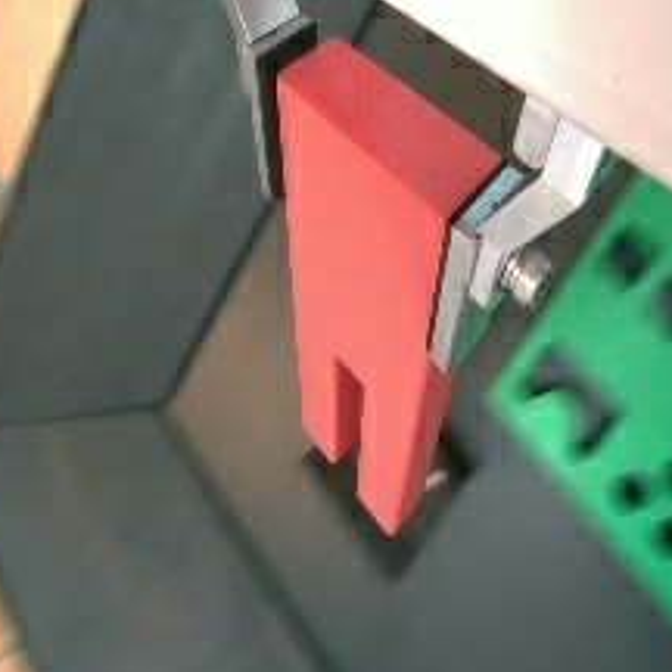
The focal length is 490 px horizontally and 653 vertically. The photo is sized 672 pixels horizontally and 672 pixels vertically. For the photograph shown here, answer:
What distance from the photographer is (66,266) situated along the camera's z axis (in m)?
0.50

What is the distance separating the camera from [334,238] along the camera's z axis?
0.15 meters

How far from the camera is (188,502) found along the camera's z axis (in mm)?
536

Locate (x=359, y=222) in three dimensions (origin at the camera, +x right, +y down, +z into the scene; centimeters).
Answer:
(0.6, -2.4, 13.5)

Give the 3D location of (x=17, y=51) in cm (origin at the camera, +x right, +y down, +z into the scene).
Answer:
(-117.6, -78.8, 179.6)

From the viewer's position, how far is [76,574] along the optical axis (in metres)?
0.49

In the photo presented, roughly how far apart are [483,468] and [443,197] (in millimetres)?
344

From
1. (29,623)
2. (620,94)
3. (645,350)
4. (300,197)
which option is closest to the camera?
(620,94)

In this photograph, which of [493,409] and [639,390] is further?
[493,409]

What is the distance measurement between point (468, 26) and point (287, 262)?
1.426 feet

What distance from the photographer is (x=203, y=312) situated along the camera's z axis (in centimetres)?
54.0

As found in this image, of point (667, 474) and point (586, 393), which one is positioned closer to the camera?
point (667, 474)

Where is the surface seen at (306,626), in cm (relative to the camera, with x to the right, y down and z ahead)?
(-3.1, 22.6, 49.9)

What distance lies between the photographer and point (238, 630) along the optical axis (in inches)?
19.18

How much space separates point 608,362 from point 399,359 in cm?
25.1

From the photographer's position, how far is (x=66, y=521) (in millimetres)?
515

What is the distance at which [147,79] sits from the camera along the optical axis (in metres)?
0.45

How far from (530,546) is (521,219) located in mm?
363

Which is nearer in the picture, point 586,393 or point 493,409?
point 586,393

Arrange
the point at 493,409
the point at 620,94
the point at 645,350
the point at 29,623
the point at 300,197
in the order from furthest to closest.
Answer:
the point at 29,623 > the point at 493,409 > the point at 645,350 > the point at 300,197 > the point at 620,94

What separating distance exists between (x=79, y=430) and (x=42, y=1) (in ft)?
5.60

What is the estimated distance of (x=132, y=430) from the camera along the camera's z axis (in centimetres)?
56.5

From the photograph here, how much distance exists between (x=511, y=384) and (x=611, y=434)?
0.233ft
